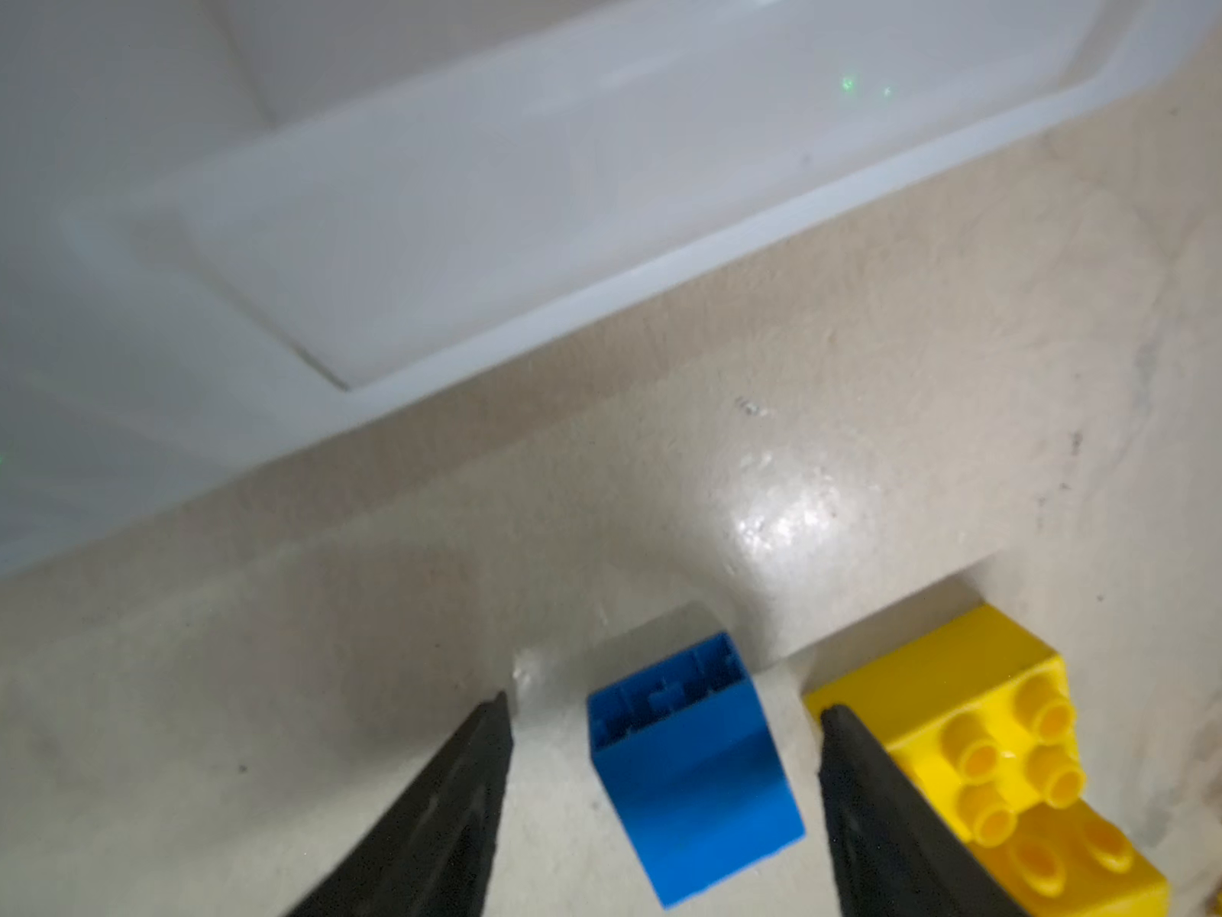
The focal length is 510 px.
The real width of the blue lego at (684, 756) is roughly 30 millimeters.
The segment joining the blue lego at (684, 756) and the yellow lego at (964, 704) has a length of 55 millimeters.
